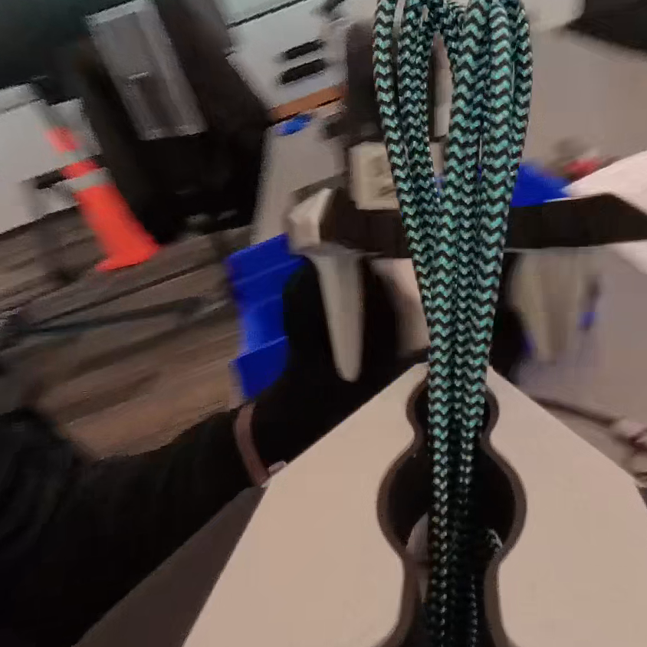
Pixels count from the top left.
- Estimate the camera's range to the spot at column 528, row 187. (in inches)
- 21.1 inches.
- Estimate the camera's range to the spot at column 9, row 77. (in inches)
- 148.4 inches.
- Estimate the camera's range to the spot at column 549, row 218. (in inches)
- 8.3 inches.
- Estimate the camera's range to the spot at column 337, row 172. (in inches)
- 49.1 inches.
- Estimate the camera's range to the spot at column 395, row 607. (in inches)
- 2.8 inches.
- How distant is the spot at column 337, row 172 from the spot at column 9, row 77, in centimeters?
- 307.5 centimeters.
